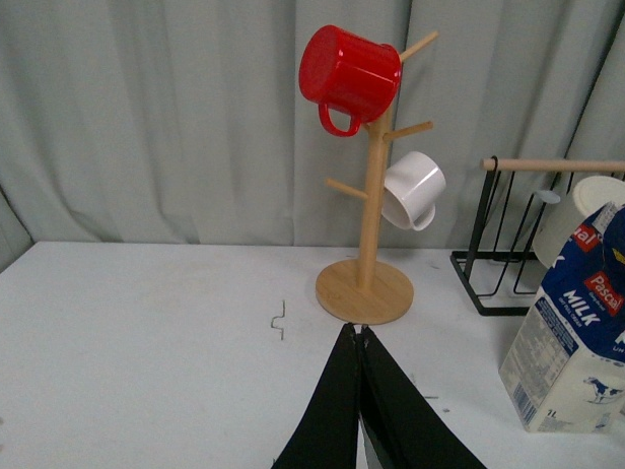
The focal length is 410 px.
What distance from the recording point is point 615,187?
0.43 meters

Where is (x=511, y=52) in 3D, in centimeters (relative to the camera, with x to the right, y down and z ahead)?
(22.8, -20.8, 46.4)

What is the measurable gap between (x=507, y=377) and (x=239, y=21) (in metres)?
0.46

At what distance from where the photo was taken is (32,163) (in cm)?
52.3

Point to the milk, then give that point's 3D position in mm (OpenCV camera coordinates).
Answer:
(580, 326), at (208, 71, 310)

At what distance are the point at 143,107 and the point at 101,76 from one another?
0.170ft

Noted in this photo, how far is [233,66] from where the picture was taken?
0.46 meters

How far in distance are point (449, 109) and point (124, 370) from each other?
46.7 centimetres

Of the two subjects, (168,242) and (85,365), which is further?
(168,242)

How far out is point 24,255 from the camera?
594 mm

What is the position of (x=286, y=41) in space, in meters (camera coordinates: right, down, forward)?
(-0.029, -0.214, 0.450)

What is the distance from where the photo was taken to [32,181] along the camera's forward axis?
1.779 ft

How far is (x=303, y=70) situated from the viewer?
1.213 feet

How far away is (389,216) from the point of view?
1.648 ft

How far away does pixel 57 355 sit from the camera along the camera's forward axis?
42.8 centimetres

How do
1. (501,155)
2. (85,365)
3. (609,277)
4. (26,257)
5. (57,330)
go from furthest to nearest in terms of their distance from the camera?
(26,257)
(501,155)
(57,330)
(85,365)
(609,277)

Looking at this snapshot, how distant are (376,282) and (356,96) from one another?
256 mm

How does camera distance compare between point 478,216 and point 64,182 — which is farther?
point 64,182
